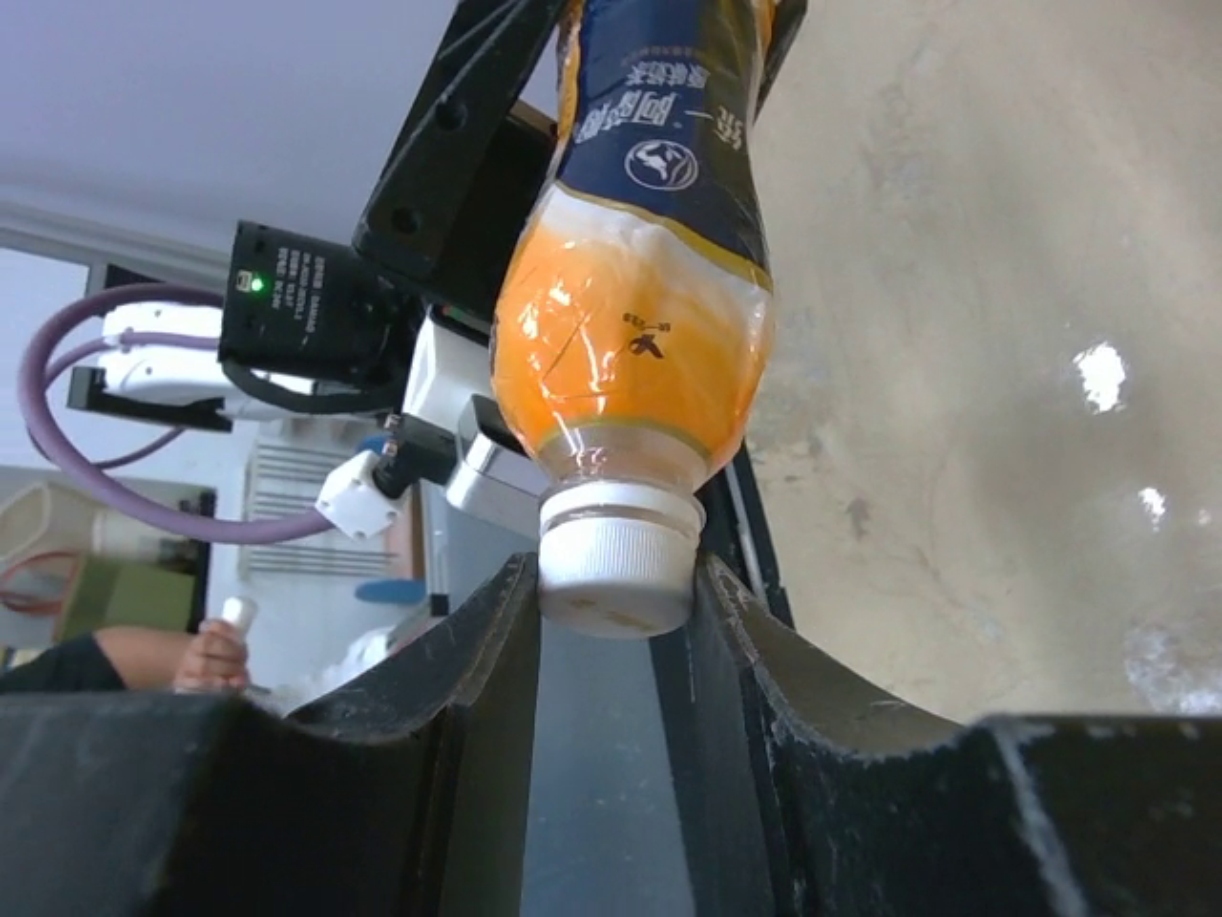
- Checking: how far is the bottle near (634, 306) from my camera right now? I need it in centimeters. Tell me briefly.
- Close to 14.8 cm.
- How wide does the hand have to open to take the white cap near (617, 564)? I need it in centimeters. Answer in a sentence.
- It's about 2.9 cm across.
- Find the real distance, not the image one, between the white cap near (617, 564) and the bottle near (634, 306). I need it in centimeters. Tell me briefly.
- Around 5.1 cm.
